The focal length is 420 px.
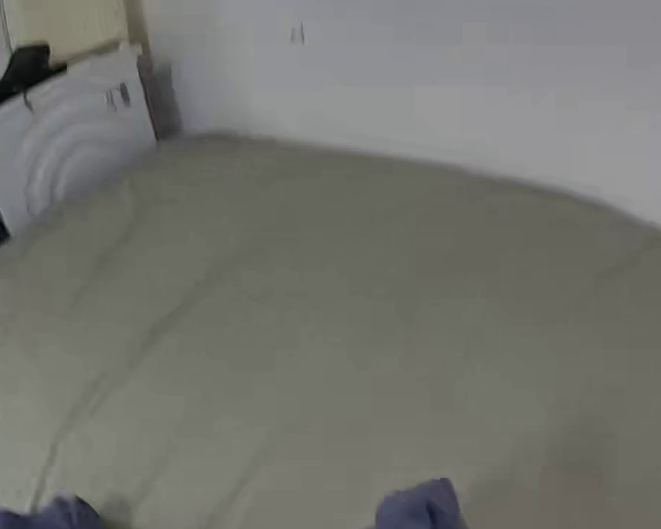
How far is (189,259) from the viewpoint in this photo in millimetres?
600

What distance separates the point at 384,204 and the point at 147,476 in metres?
0.517

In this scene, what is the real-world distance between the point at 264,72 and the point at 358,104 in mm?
320

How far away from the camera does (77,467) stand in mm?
320

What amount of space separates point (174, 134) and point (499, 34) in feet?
3.940

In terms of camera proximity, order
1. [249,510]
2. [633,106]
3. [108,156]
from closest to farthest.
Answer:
[249,510] → [633,106] → [108,156]

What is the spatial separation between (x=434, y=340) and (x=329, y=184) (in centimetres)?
46.3

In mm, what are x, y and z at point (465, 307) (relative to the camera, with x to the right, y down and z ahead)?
(142, 43, 422)

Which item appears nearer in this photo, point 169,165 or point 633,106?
point 633,106

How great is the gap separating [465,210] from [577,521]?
49.3 centimetres

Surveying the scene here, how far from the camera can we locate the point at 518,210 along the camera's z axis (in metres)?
0.619

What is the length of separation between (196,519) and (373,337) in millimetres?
232

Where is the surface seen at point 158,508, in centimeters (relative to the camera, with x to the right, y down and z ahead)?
(-14.7, 17.9, 27.6)

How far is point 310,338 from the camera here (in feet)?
1.353

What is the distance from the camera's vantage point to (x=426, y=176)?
775mm

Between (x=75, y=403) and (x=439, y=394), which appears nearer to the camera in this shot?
(x=439, y=394)

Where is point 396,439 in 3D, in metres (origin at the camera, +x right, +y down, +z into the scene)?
(0.049, 0.134, 0.297)

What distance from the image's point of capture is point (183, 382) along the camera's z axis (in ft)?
1.272

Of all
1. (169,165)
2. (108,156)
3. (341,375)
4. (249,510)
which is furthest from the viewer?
(108,156)

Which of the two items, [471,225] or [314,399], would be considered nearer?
[314,399]

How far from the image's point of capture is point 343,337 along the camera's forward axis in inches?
15.97

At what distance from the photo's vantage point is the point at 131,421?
35.5 cm

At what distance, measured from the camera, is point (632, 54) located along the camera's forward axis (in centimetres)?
51.7
